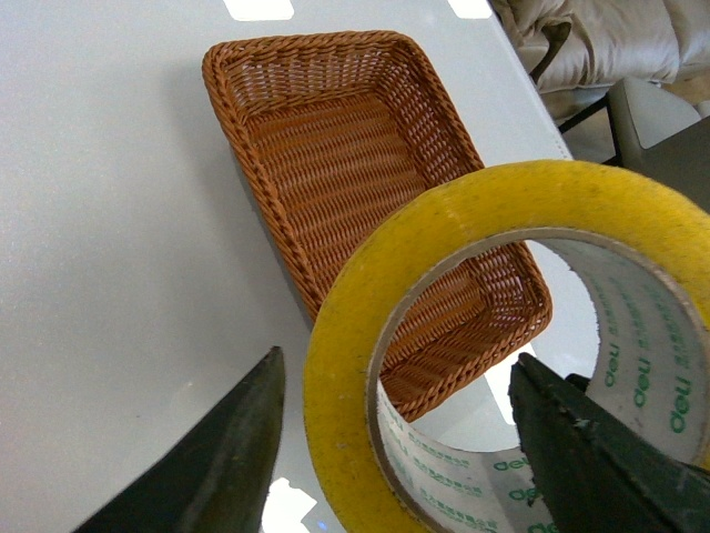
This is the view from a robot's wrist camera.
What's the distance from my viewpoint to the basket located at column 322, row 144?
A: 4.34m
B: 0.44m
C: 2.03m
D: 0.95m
B: 0.44m
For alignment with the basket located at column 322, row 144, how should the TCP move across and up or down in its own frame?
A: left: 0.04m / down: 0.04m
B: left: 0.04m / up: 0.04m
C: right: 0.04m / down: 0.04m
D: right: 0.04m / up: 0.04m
A: left: 0.04m / down: 0.04m
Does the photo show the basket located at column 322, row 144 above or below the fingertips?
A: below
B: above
B: above
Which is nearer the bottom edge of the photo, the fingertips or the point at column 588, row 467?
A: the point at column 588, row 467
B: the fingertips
A: the point at column 588, row 467
